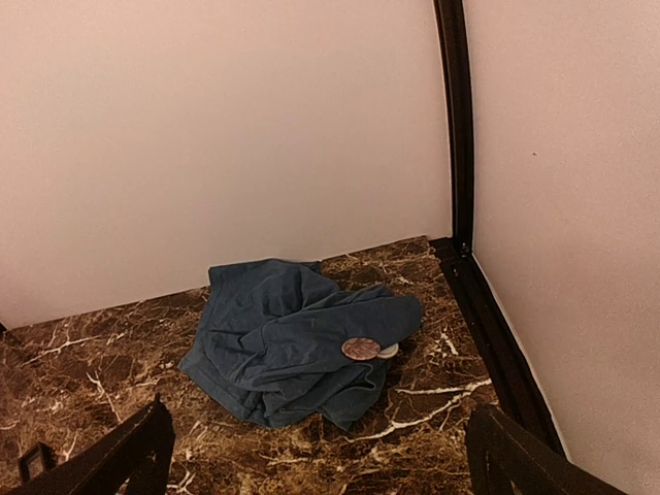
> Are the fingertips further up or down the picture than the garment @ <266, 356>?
Down
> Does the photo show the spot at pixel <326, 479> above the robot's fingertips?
No
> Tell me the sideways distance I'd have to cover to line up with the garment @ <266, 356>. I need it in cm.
Left by 7cm
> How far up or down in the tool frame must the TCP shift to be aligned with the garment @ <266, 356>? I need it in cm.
Down by 23cm
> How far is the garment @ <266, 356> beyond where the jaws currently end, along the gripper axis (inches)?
11in
